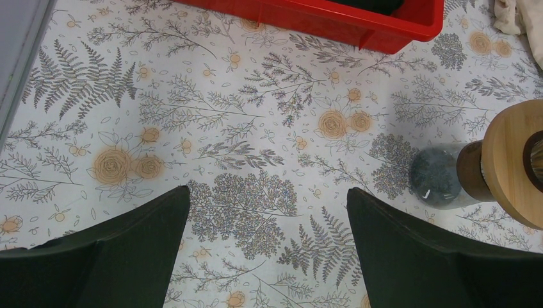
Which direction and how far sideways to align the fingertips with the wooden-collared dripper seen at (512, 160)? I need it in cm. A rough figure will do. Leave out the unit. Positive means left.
-21
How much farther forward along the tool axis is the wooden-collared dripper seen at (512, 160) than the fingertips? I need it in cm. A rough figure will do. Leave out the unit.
7
